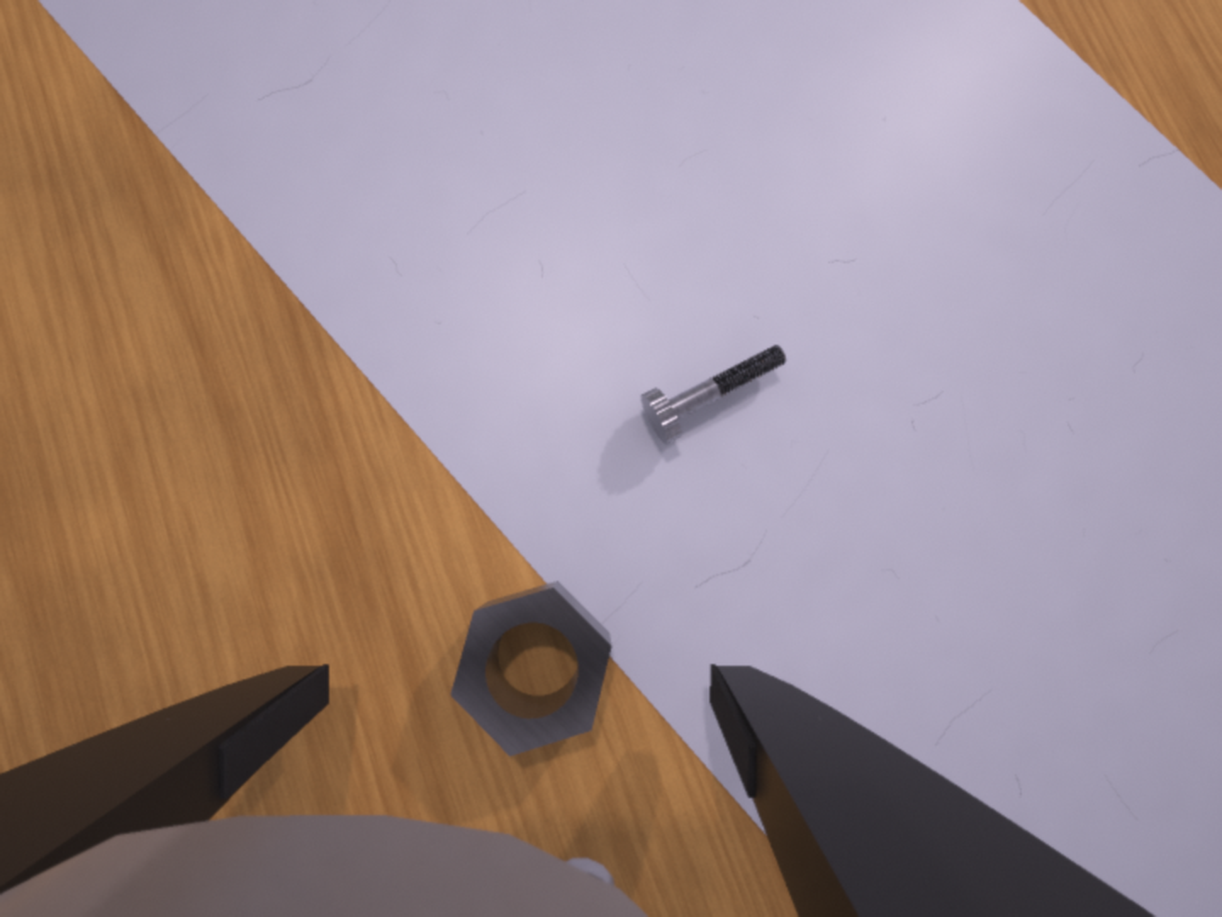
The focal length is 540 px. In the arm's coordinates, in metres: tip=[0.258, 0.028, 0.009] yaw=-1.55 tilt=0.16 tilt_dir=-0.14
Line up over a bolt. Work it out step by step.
Bolt: at (674, 408)
Going straight down, the gripper lands at: (529, 664)
Gap right in the picture ≈ 0.036 m
Gap up in the picture ≈ 0.064 m
Picture right, in the arm's axes = (cos(yaw), sin(yaw)) = (cos(-1.55), sin(-1.55)) = (0.021, -1.000)
Picture up, in the arm's axes = (-sin(yaw), cos(yaw)) = (1.000, 0.021)
Move = gap right * picture right + gap up * picture up = 0.036 * (0.021, -1.000) + 0.064 * (1.000, 0.021) = (0.065, -0.035) m
New position = tip + move = (0.258, 0.028) + (0.065, -0.035) = (0.323, -0.007) m
Distance to move = sqrt(0.065^2 + (-0.035)^2) = 0.074 m
Already lined up (within 0.02 m)? 0.074 >= 0.02, so no
